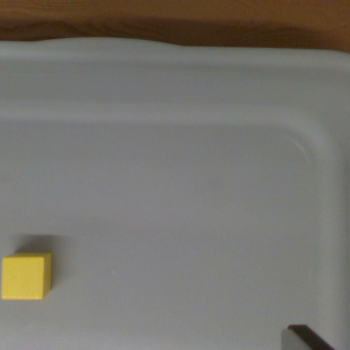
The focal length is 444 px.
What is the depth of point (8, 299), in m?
0.508
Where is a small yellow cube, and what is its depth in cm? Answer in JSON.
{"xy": [26, 277], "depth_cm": 46.1}
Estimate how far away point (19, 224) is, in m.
0.513
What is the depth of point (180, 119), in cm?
52.3
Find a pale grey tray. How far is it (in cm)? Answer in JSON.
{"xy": [143, 80], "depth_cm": 51.4}
